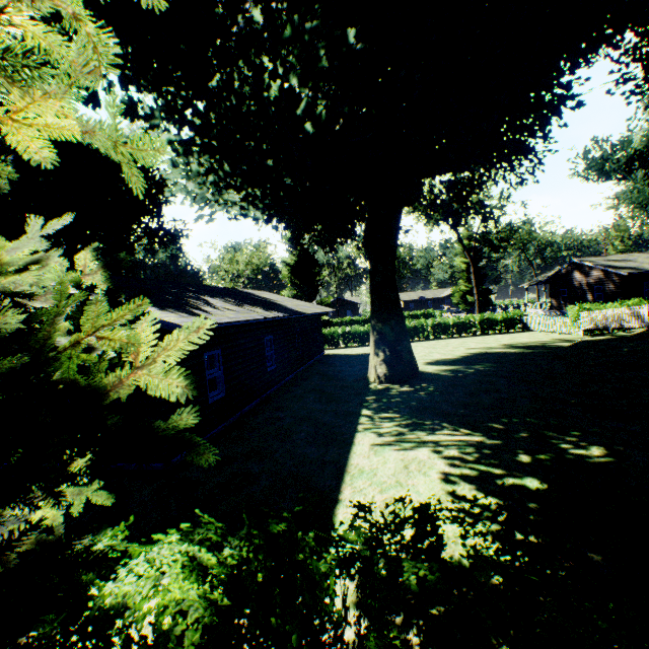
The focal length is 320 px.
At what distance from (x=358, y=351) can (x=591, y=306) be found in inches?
680

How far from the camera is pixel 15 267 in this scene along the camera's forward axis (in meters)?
2.70

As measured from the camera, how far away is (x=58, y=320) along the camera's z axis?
1585mm

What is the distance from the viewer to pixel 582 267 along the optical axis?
115 ft

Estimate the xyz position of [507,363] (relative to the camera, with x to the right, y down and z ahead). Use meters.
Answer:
(9.58, 2.04, 16.98)

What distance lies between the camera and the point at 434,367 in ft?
58.0

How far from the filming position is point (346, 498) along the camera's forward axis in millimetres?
6262

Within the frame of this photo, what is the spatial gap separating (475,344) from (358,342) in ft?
34.0

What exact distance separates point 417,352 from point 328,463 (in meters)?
17.3

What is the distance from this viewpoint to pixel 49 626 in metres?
2.29

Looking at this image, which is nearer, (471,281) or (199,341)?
(199,341)

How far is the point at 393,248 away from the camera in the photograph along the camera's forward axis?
15820 mm

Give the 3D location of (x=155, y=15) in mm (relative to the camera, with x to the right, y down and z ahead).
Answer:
(-3618, -6616, 6953)

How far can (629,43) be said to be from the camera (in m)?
13.6

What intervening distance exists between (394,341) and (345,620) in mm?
13324

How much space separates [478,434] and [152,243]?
86.6 ft

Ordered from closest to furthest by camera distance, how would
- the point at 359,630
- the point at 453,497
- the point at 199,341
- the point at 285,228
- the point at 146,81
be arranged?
the point at 199,341 → the point at 359,630 → the point at 453,497 → the point at 146,81 → the point at 285,228

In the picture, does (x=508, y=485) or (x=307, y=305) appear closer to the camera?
(x=508, y=485)

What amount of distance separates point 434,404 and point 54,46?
11951 millimetres

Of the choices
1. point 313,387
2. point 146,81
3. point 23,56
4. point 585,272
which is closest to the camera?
point 23,56

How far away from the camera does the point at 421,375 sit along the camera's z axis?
52.6 ft

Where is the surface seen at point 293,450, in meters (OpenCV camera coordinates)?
(-0.83, 3.37, 8.66)
